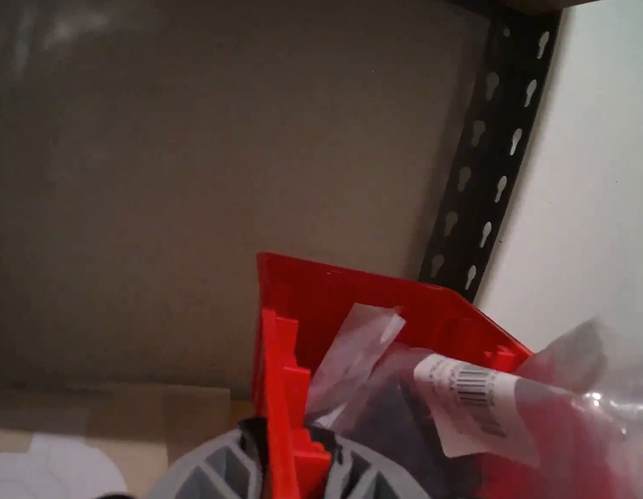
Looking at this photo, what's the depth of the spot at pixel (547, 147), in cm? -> About 39 cm.
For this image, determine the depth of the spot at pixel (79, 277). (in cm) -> About 32 cm.
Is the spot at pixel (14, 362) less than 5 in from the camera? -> No.
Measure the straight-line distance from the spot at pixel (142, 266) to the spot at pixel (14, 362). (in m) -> About 0.15 m.
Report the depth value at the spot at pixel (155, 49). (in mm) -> About 289 mm.
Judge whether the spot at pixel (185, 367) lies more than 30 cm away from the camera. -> Yes.
